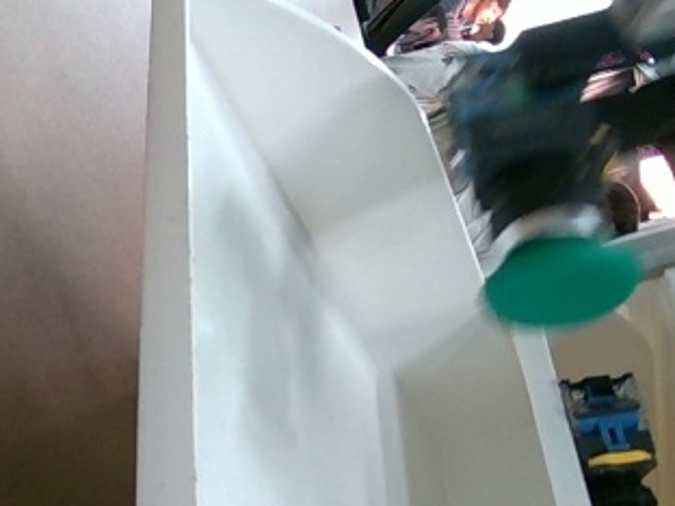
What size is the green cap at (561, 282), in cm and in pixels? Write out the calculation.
True span ≈ 4.7 cm
Edges: (485, 282), (639, 282)
Span in pixels = 639 - 485 = 154 px
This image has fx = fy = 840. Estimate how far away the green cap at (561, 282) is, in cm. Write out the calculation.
Depth = focal length * true span / span in pixels = 840 * 4.7 / 154 = 25.6 cm
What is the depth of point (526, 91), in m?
0.277
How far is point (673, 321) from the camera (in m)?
0.362
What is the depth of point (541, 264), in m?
0.259
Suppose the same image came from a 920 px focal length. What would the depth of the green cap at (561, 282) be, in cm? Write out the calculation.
Depth = focal length * true span / span in pixels = 920 * 4.7 / 154 = 28.1 cm
